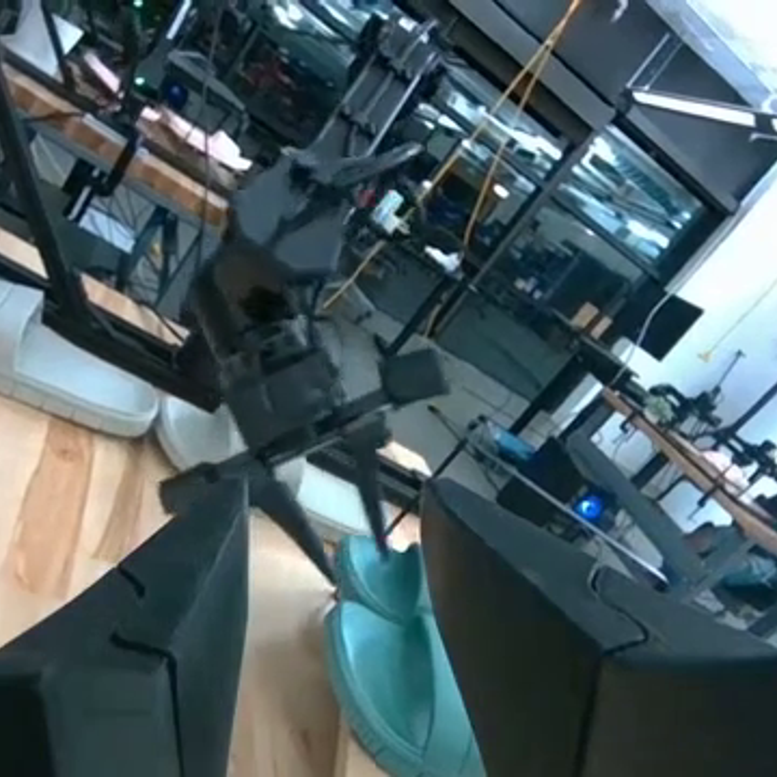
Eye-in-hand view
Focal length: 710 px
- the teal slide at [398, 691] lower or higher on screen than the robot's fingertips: Lower
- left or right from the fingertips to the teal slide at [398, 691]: Right
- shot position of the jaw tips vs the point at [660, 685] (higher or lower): Higher
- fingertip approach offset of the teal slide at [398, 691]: 23 centimeters
